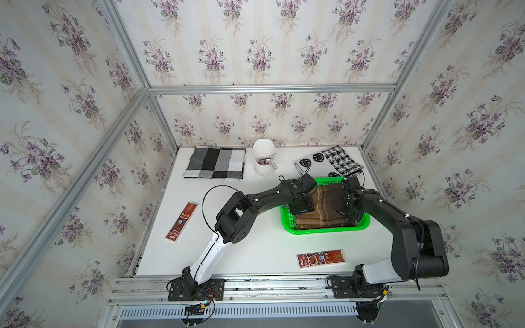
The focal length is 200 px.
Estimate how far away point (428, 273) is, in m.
0.44
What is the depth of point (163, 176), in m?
1.14
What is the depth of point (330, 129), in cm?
120.0
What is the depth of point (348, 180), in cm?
75.4
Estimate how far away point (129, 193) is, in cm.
86.0
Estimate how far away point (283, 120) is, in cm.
114.7
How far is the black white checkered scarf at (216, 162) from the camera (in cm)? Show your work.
Real span ≈ 30.7 cm
Opposite edges: (189, 162), (244, 162)
Apparent span = 244 - 189 = 55 px
Depth = focal length * real span / apparent span = 200 * 30.7 / 55 = 111.6 cm
